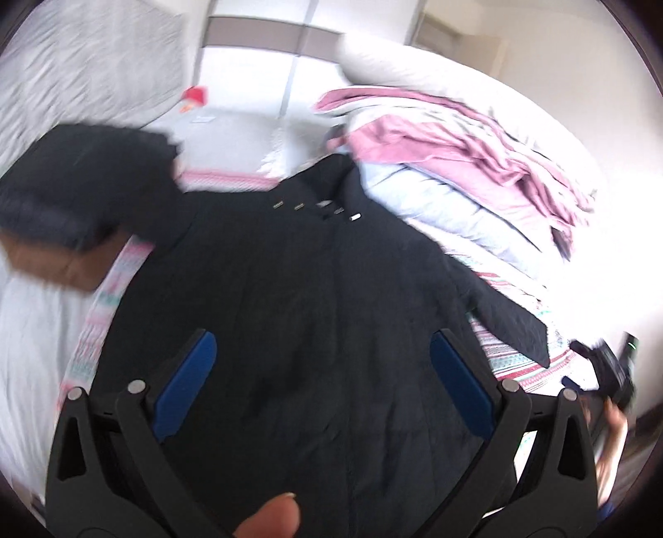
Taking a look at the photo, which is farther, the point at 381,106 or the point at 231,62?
the point at 231,62

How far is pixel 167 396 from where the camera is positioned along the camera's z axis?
64mm

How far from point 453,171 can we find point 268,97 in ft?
6.86

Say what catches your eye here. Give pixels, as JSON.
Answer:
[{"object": "patterned blanket", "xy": [510, 360]}, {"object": "bed", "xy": [33, 331]}, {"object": "black coat", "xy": [315, 315]}]

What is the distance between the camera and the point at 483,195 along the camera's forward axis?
54.0 cm

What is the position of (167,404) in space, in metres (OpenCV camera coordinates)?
(-0.050, 0.046, 0.063)

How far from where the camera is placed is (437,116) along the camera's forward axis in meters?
0.50

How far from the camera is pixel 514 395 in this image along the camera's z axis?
0.06 metres

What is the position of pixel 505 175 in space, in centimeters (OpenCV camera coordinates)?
(45.9, -21.9, 48.8)

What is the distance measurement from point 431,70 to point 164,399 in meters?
0.71

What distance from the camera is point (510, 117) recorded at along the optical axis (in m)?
0.40

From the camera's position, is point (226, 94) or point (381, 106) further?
point (226, 94)

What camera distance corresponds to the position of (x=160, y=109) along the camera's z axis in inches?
40.71

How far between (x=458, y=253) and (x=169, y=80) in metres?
1.68

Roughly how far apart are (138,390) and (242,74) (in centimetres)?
246.5

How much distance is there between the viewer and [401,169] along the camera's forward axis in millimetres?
598

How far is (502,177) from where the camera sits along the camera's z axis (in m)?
0.49

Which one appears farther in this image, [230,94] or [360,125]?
[230,94]
